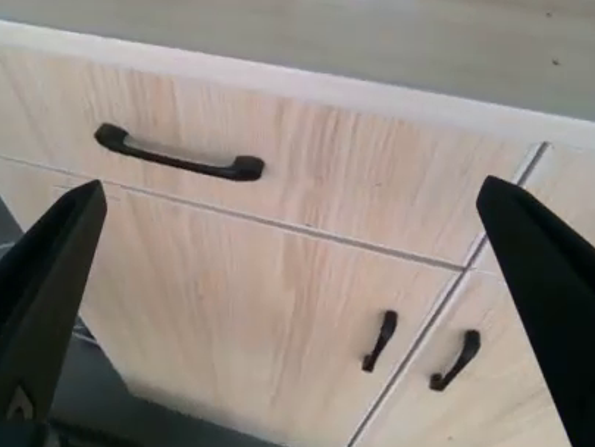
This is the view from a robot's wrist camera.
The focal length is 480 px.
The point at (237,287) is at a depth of 21.3 inches.
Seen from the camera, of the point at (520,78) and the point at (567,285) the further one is the point at (520,78).
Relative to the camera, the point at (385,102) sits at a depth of 11.4 inches.
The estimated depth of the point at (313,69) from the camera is 11.5 inches.
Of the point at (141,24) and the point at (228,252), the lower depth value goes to the point at (141,24).
